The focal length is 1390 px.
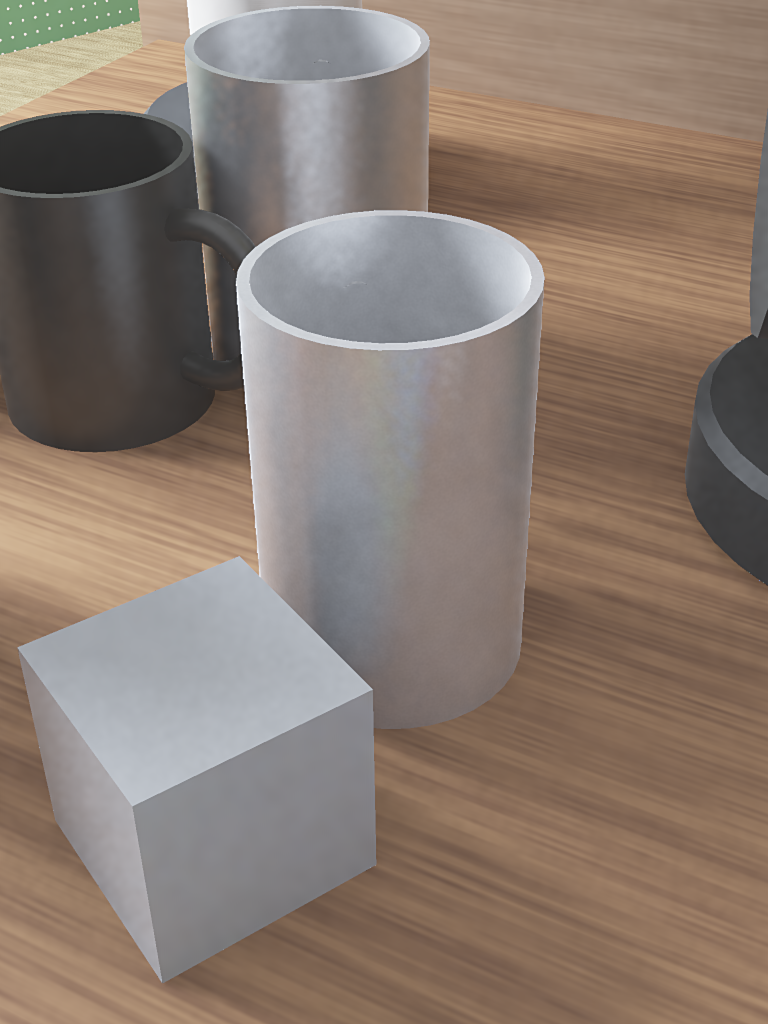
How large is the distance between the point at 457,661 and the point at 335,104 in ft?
0.601

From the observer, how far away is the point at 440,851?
32.9 cm

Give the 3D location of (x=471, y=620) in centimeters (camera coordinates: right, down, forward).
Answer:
(2.2, 2.7, 34.7)

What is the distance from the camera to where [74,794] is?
308 mm

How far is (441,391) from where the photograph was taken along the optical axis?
30.3 cm

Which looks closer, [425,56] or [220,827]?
[220,827]

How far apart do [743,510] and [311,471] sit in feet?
0.471

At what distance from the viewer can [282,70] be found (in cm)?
49.7

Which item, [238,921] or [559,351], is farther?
[559,351]

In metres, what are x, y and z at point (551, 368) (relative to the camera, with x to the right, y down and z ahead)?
(0.061, -0.052, 0.509)

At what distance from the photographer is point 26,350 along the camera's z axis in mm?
450

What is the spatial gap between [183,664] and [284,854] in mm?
47

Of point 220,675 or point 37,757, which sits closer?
point 220,675

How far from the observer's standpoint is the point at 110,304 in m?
0.437

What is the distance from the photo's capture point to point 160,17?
32.00 inches

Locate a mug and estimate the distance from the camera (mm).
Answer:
[106, 281], 432 mm

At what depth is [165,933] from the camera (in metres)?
0.292

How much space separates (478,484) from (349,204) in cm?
16.0
